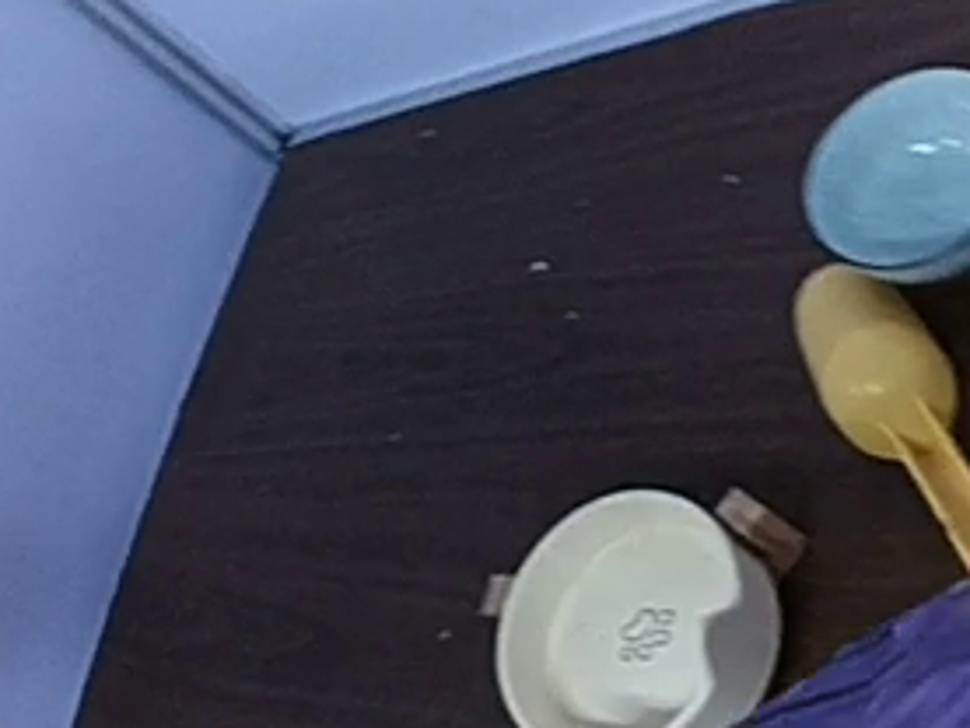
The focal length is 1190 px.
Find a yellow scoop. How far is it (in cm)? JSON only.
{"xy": [884, 379], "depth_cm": 51.3}
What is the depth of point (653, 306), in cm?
66.8
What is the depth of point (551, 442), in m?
0.651
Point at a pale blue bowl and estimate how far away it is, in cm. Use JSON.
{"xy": [922, 169], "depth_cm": 57.2}
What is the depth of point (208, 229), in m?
1.020
